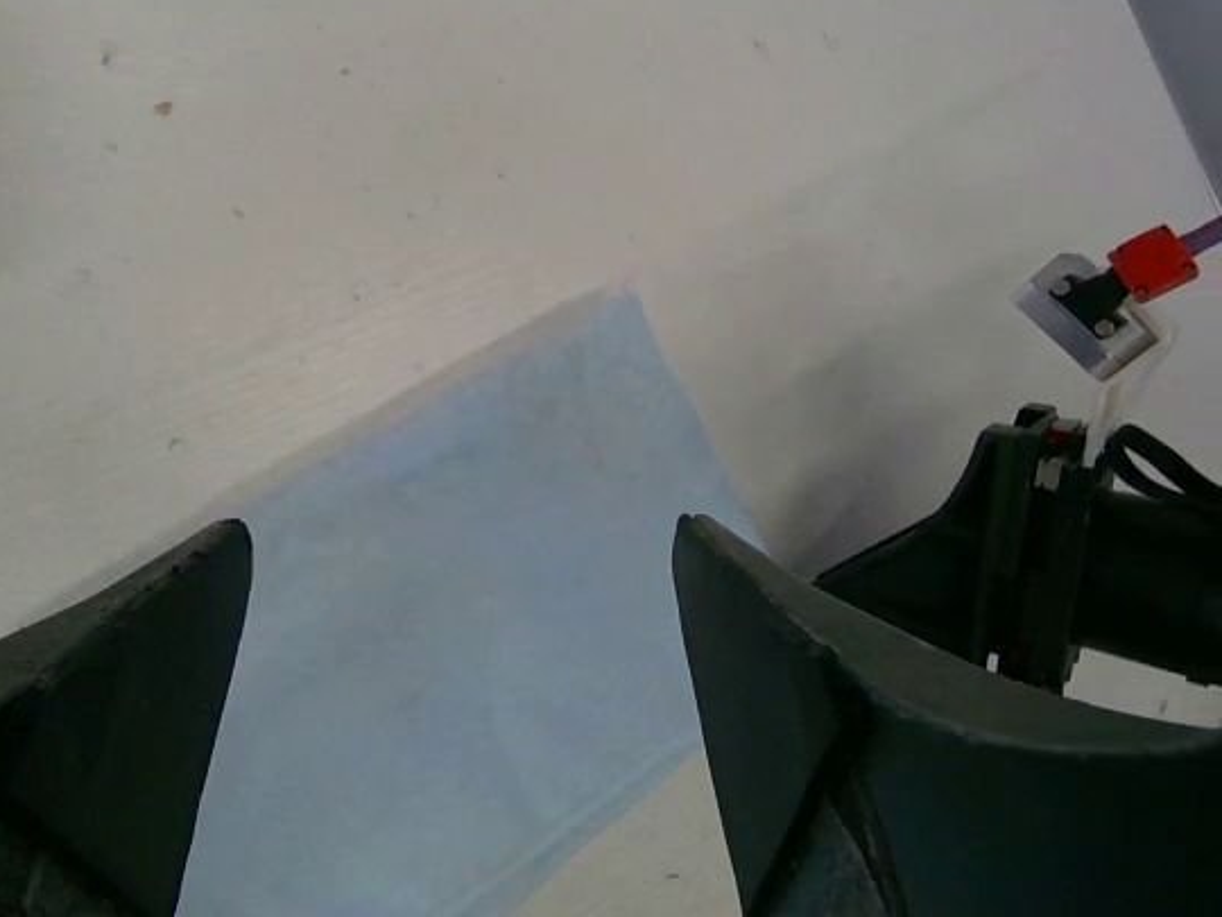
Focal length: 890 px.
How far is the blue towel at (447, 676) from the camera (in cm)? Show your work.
Actual size ≈ 18.3 cm
Endpoints: (328, 460), (554, 870)
Apparent size = √((554 - 328)² + (870 - 460)²) = 468 px
Depth = focal length · actual size / apparent size = 890 · 18.3 / 468 = 34.8 cm
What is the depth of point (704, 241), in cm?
40.0
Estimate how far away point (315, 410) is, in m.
0.334
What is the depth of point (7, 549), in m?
0.295
